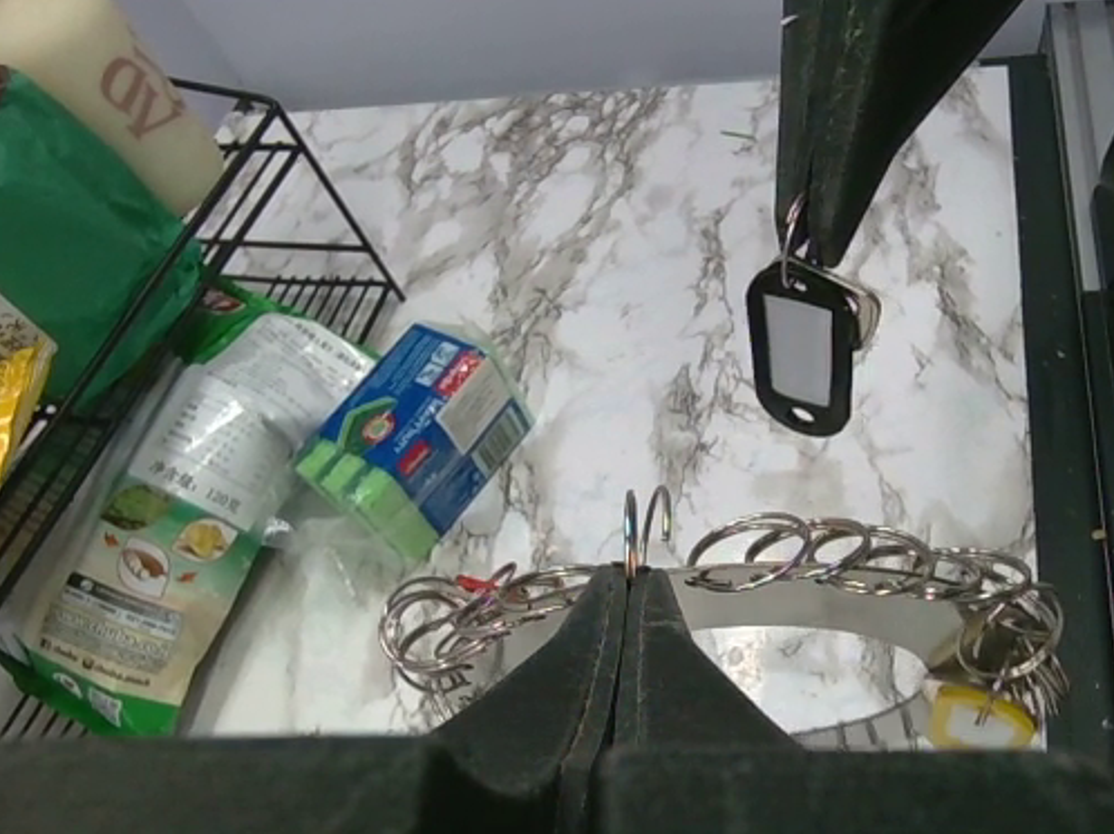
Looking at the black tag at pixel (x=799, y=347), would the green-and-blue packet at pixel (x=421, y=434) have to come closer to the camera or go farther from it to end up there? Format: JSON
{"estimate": "closer"}

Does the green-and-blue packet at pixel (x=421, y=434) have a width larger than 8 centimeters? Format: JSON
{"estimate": true}

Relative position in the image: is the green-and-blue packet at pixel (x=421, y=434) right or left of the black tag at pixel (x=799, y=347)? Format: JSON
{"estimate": "left"}

